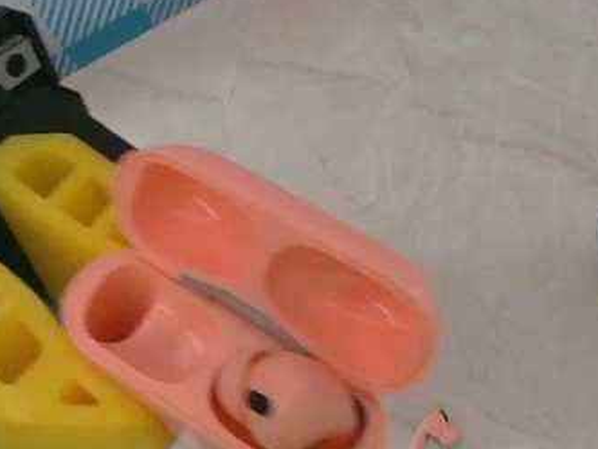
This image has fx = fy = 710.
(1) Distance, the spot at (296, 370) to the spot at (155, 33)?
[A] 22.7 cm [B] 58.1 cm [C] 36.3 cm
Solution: B
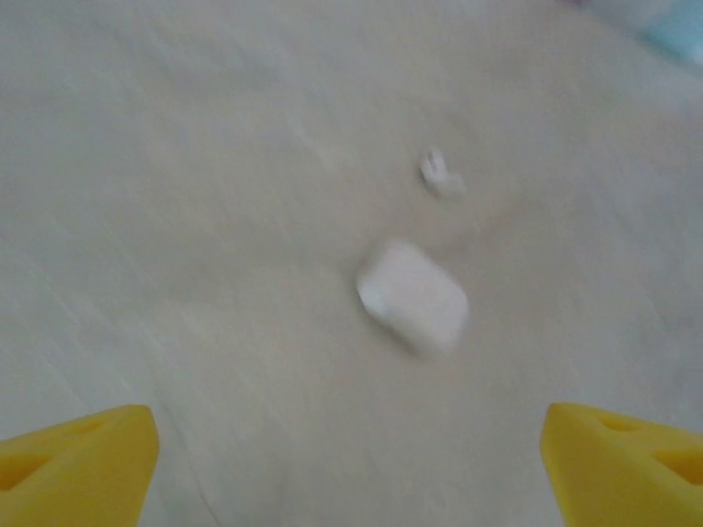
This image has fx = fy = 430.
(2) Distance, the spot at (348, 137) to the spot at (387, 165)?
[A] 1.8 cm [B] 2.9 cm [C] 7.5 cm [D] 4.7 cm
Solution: B
